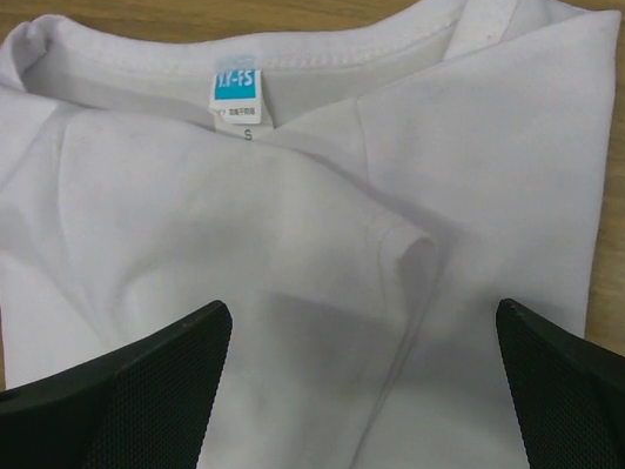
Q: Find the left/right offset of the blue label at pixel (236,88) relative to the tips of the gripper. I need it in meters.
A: left: 0.044 meters
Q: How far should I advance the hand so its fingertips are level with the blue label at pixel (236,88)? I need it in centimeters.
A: approximately 6.8 centimeters
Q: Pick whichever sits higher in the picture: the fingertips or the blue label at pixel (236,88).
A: the blue label at pixel (236,88)
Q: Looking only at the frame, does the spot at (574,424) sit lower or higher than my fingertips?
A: lower
